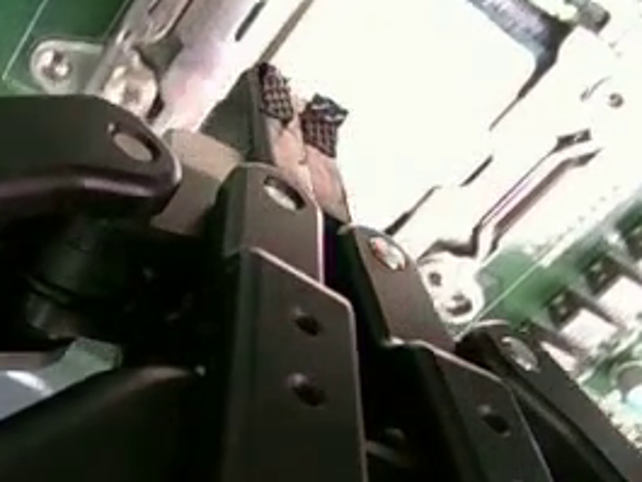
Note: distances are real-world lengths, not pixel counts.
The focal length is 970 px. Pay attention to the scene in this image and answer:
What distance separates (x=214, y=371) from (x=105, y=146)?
0.121 feet

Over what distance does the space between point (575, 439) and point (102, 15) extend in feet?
0.337

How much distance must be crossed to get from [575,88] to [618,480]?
0.077 m

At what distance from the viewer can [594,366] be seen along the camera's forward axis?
217mm

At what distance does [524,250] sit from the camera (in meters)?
0.197

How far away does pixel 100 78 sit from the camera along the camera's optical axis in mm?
167

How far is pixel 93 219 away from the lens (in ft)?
0.366

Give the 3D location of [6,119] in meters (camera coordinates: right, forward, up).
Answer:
(-0.035, 0.106, 0.014)

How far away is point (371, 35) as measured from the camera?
0.533 feet

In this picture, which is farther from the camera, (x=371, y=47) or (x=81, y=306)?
(x=371, y=47)

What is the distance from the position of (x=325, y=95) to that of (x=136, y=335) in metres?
0.065

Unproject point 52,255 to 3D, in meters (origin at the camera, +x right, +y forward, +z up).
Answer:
(-0.032, 0.112, -0.002)

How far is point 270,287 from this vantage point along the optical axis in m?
0.103

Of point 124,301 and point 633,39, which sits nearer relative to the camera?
point 124,301

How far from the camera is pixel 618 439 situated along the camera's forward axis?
126mm

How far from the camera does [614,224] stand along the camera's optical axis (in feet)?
0.642

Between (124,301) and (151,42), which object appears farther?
(151,42)

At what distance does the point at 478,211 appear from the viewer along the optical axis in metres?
0.186

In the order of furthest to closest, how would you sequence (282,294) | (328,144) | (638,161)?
(638,161) > (328,144) > (282,294)

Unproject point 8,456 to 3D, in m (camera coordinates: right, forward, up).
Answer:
(-0.025, 0.073, -0.017)

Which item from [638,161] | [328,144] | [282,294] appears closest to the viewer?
[282,294]
